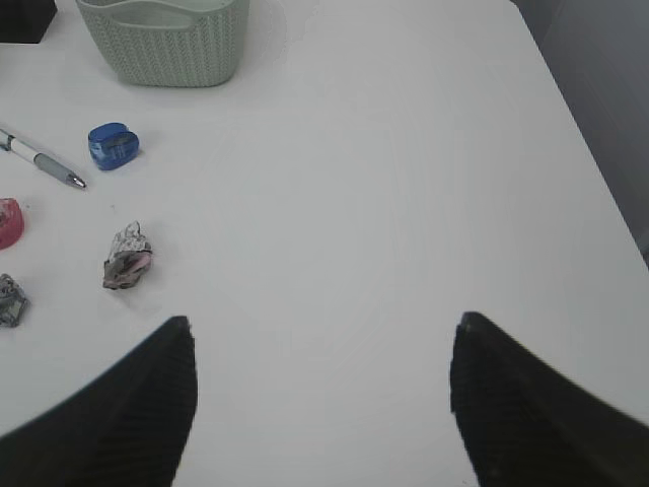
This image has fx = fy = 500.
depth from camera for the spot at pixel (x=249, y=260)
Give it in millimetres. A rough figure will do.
about 394 millimeters
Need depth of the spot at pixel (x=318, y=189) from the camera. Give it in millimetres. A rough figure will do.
about 445 millimeters
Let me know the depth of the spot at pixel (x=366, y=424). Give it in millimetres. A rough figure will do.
about 324 millimeters
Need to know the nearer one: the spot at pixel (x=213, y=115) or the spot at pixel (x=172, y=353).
the spot at pixel (x=172, y=353)
